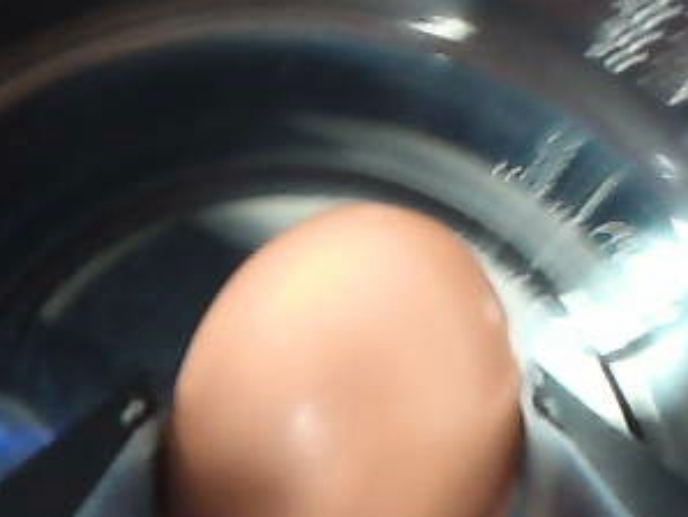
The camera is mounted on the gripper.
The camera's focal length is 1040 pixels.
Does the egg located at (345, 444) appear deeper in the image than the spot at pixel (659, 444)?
No.
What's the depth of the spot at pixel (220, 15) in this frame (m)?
0.192 metres.
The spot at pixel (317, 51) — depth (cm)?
19.7 centimetres.
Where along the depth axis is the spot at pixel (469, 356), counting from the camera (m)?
0.114 metres.
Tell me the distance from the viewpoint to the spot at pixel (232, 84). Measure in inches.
8.0 inches.
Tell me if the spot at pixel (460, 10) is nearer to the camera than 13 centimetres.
No.
